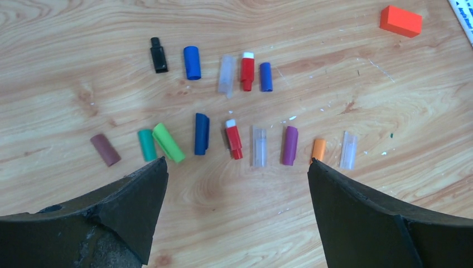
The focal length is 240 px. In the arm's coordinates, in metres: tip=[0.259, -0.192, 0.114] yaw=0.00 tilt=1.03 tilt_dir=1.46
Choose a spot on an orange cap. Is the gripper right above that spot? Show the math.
Orange cap: at (319, 142)
Where the gripper would land: (219, 165)
Error right in the image ≈ 0.109 m
Error up in the image ≈ 0.026 m
Image right, in the arm's axes = (cos(yaw), sin(yaw)) = (cos(0.00), sin(0.00)) = (1.000, 0.000)
Image up, in the arm's axes = (-sin(yaw), cos(yaw)) = (0.000, 1.000)
Move = error right · image right + error up · image up = 0.109 · (1.000, 0.000) + 0.026 · (0.000, 1.000) = (0.109, 0.026) m
New position = tip + move = (0.259, -0.192) + (0.109, 0.026) = (0.368, -0.166) m
Distance to move = √(0.109² + 0.026²) = 0.112 m
Lined up (within 0.02 m)? 0.112 ≥ 0.02, so no
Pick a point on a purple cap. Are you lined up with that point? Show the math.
Purple cap: at (291, 131)
Where the gripper would land: (219, 165)
Error right in the image ≈ 0.075 m
Error up in the image ≈ 0.037 m
Image right, in the arm's axes = (cos(yaw), sin(yaw)) = (cos(0.00), sin(0.00)) = (1.000, 0.000)
Image up, in the arm's axes = (-sin(yaw), cos(yaw)) = (0.000, 1.000)
Move = error right · image right + error up · image up = 0.075 · (1.000, 0.000) + 0.037 · (0.000, 1.000) = (0.075, 0.037) m
New position = tip + move = (0.259, -0.192) + (0.075, 0.037) = (0.334, -0.155) m
Distance to move = √(0.075² + 0.037²) = 0.084 m
Lined up (within 0.02 m)? 0.084 ≥ 0.02, so no
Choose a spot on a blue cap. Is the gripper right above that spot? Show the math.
Blue cap: at (191, 50)
Where the gripper would land: (219, 165)
Error right in the image ≈ -0.033 m
Error up in the image ≈ 0.113 m
Image right, in the arm's axes = (cos(yaw), sin(yaw)) = (cos(0.00), sin(0.00)) = (1.000, 0.000)
Image up, in the arm's axes = (-sin(yaw), cos(yaw)) = (0.000, 1.000)
Move = error right · image right + error up · image up = -0.033 · (1.000, 0.000) + 0.113 · (0.000, 1.000) = (-0.033, 0.113) m
New position = tip + move = (0.259, -0.192) + (-0.033, 0.113) = (0.226, -0.079) m
Distance to move = √((-0.033)² + 0.113²) = 0.118 m
Lined up (within 0.02 m)? 0.118 ≥ 0.02, so no
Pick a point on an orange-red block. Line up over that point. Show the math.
Orange-red block: at (401, 22)
Where the gripper would land: (219, 165)
Error right in the image ≈ 0.220 m
Error up in the image ≈ 0.180 m
Image right, in the arm's axes = (cos(yaw), sin(yaw)) = (cos(0.00), sin(0.00)) = (1.000, 0.000)
Image up, in the arm's axes = (-sin(yaw), cos(yaw)) = (0.000, 1.000)
Move = error right · image right + error up · image up = 0.220 · (1.000, 0.000) + 0.180 · (0.000, 1.000) = (0.220, 0.180) m
New position = tip + move = (0.259, -0.192) + (0.220, 0.180) = (0.479, -0.012) m
Distance to move = √(0.220² + 0.180²) = 0.284 m
Lined up to begin with (within 0.02 m)? 0.284 ≥ 0.02, so no
